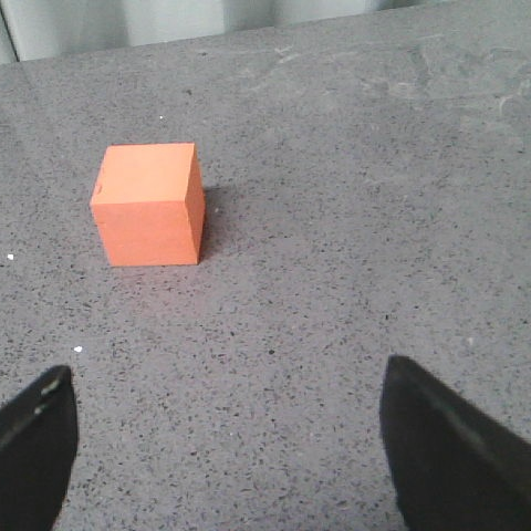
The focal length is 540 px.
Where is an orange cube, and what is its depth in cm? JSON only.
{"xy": [147, 204], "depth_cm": 33.3}
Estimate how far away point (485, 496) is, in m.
0.075
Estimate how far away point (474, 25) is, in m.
0.558
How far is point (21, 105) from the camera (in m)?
0.538
